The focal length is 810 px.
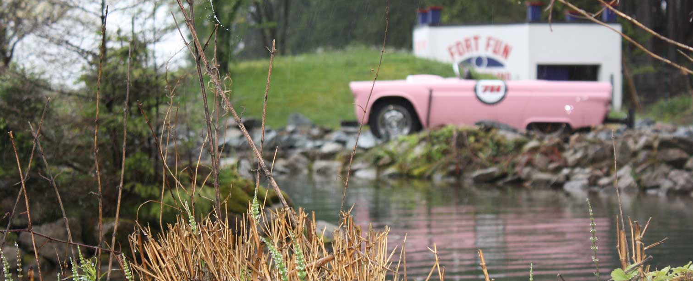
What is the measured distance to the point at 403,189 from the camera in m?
11.1

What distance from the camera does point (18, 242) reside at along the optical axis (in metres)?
6.14

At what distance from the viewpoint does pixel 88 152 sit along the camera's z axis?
6447 mm

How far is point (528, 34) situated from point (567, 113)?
9057mm

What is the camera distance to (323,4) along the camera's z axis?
146ft

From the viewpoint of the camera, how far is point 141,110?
2.52 metres

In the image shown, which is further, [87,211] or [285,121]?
[285,121]

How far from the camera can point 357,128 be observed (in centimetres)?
1624

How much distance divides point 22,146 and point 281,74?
17122 millimetres

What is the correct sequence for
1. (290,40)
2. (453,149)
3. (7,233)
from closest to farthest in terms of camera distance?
(7,233), (453,149), (290,40)

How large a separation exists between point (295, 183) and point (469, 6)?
25504 millimetres

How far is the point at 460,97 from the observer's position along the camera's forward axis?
45.1 feet

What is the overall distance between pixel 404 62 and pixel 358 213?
14767 millimetres

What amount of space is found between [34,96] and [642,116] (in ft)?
64.4

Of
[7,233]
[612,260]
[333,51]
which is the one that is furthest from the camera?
[333,51]

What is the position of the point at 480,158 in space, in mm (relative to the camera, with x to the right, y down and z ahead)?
(2090, 289, 12632)

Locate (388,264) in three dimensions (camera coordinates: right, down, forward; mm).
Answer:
(157, 469, 3041)

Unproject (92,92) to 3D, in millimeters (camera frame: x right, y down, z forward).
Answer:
(-2057, -391, 6525)

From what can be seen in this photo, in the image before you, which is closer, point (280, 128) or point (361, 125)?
point (361, 125)

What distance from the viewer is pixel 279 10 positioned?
43063 millimetres

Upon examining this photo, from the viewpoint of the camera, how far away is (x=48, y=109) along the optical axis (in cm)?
634

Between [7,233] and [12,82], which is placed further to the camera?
[12,82]

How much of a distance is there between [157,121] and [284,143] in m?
9.43
